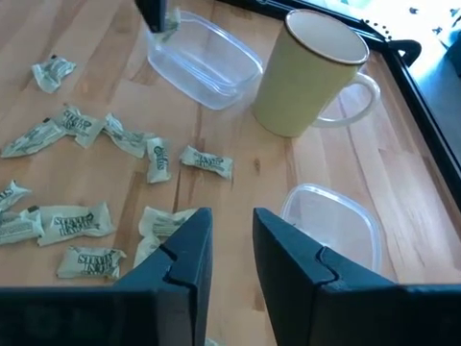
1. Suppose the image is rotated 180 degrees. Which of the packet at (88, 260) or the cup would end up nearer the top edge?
the packet
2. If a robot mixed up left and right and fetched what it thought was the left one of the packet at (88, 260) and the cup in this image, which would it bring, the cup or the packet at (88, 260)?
the cup
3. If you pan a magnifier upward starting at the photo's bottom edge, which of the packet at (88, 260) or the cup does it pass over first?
the packet
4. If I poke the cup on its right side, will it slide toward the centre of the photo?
yes
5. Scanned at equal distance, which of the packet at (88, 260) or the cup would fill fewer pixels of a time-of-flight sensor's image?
the packet
